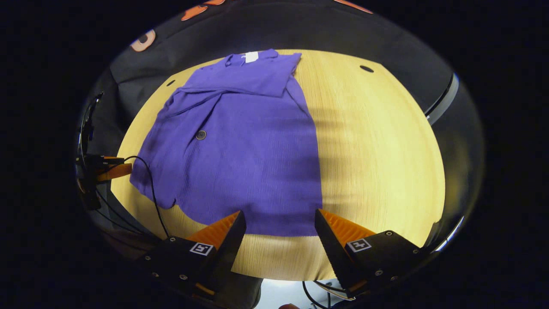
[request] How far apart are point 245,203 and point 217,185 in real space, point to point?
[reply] I'd say 4.9 cm.
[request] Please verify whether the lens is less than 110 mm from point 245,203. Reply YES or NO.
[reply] NO
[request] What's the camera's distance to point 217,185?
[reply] 17.9 cm from the camera.
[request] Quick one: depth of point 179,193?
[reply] Its depth is about 17.3 cm.
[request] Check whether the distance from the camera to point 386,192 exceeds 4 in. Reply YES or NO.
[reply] YES
